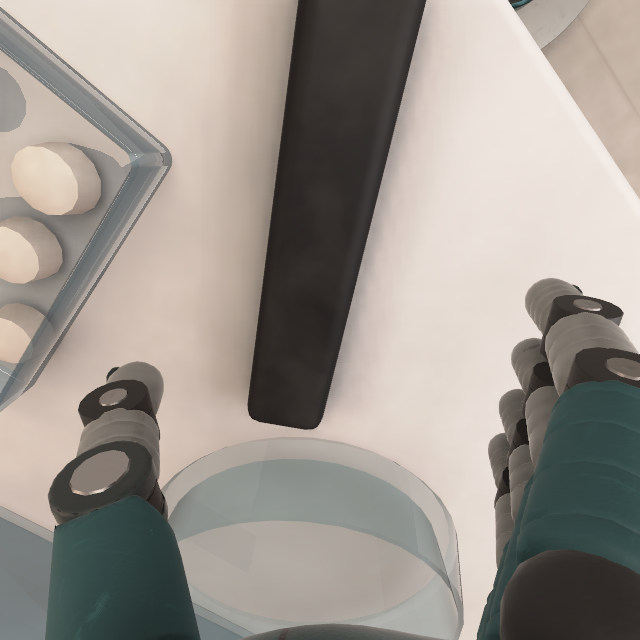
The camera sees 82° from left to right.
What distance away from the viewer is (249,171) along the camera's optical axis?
0.191 metres

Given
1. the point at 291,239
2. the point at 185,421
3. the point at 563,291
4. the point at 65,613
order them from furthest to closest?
the point at 185,421
the point at 291,239
the point at 563,291
the point at 65,613

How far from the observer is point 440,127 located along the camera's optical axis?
7.03 inches

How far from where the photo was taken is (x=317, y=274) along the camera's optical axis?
0.606 ft

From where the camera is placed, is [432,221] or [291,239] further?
[432,221]

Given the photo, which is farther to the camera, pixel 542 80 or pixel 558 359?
pixel 542 80

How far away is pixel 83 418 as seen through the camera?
0.367 feet

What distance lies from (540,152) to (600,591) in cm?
20.1

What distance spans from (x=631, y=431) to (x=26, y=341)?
27.5cm

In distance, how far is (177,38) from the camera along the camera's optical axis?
0.547 feet

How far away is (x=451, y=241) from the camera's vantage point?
0.203 metres

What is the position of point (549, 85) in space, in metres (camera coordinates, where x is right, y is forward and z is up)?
(0.107, 0.170, 0.109)

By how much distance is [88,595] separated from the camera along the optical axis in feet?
0.214

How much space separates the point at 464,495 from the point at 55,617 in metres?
0.293

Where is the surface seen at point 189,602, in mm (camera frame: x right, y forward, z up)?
(-26, 72, -56)

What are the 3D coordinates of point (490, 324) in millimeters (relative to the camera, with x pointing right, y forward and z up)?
(105, 225, -3)

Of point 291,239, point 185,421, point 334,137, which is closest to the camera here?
point 334,137

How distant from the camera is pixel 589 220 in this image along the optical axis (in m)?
0.196

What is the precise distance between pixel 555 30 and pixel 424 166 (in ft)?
2.997

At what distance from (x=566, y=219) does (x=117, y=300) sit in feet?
0.866

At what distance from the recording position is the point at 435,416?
0.846 ft

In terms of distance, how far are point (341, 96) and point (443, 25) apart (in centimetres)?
6.1

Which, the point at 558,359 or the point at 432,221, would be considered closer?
the point at 558,359
